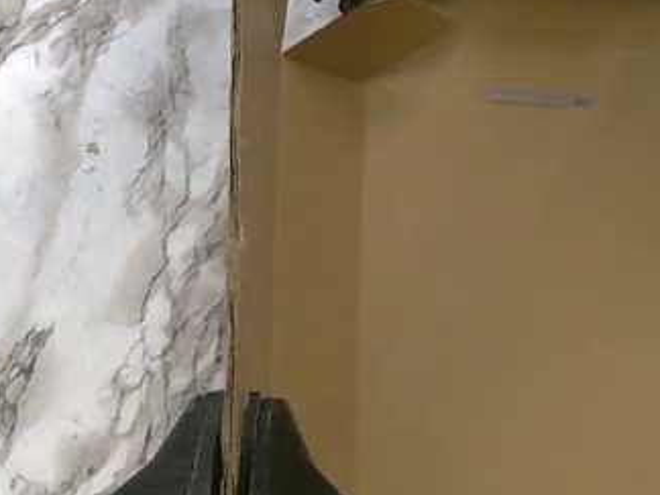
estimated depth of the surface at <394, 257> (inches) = 15.2
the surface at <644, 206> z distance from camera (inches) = 16.1
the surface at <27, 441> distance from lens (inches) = 15.3
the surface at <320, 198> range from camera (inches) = 15.0
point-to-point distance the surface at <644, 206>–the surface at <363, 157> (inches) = 5.6
